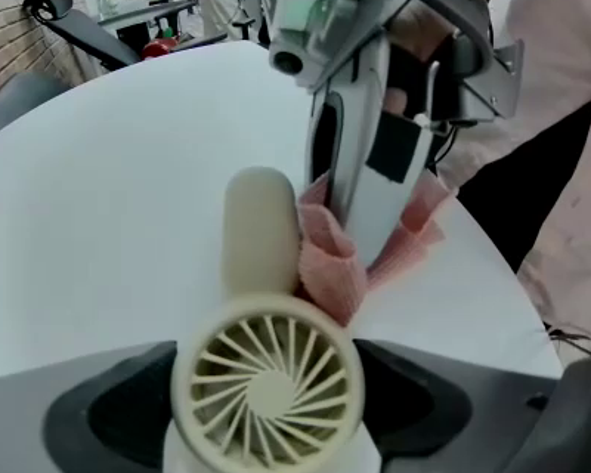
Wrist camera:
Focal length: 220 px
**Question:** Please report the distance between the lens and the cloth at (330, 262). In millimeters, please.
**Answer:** 87 millimeters

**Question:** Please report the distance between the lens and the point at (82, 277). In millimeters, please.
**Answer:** 104 millimeters

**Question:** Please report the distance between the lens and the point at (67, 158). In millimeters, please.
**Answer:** 146 millimeters

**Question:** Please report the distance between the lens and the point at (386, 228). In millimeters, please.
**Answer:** 88 millimeters

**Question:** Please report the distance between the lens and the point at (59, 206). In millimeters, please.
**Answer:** 123 millimeters

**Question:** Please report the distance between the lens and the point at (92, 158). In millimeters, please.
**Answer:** 151 millimeters

